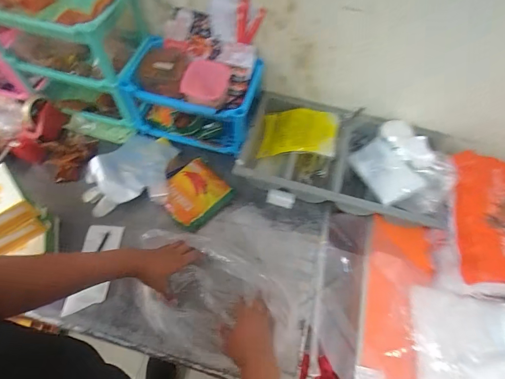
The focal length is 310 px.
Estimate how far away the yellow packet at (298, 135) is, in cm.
82.5
